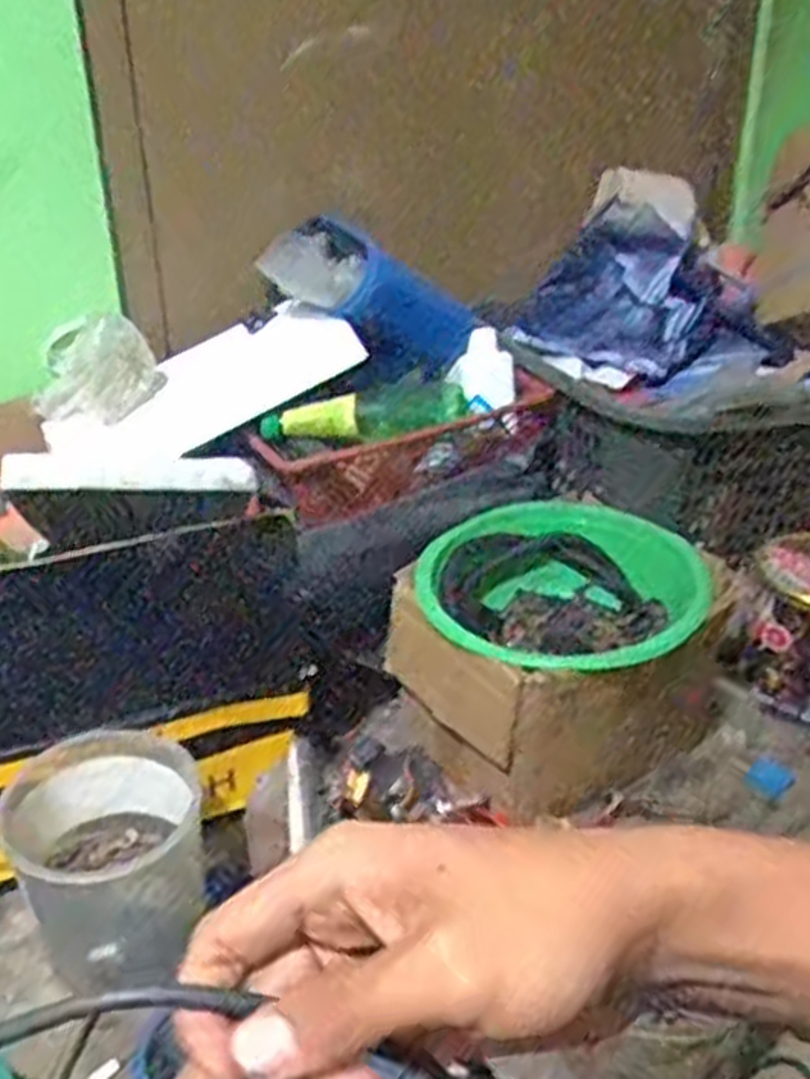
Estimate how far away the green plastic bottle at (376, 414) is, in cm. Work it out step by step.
Opposite edges: (266, 440), (463, 391)
Real size ~ 21.9 cm
Size in the image = sqrt((463 - 266)**2 + (440 - 391)**2) = 203 px
Focal length ~ 1080 px
Depth = focal length * real size / size in the image = 1080 * 21.9 / 203 = 116.5 cm
